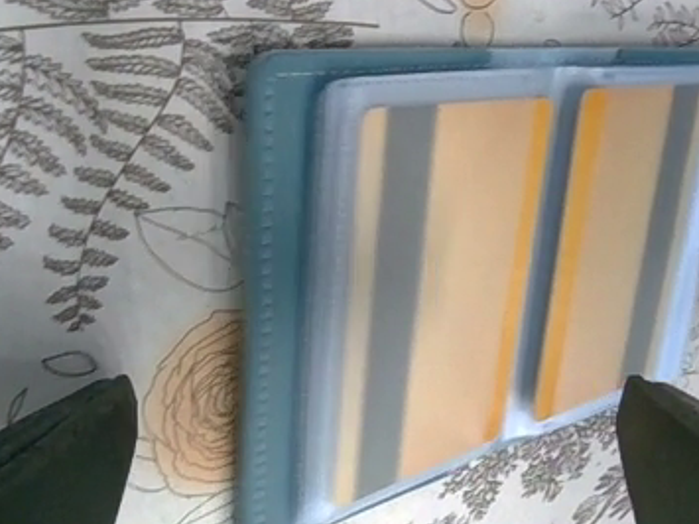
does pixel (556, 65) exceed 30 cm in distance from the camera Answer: no
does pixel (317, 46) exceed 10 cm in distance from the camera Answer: yes
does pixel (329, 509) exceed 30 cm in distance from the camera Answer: no
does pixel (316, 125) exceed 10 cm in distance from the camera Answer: yes
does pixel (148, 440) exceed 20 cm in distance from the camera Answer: no
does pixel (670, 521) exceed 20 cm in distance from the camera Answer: no
